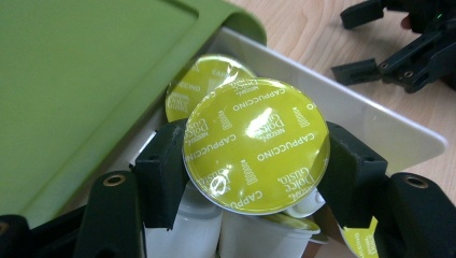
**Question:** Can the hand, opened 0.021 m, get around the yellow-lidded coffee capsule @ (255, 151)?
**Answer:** nope

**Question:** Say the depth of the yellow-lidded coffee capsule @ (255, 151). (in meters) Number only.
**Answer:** 0.073

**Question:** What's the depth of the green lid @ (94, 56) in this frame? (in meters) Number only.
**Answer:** 0.095

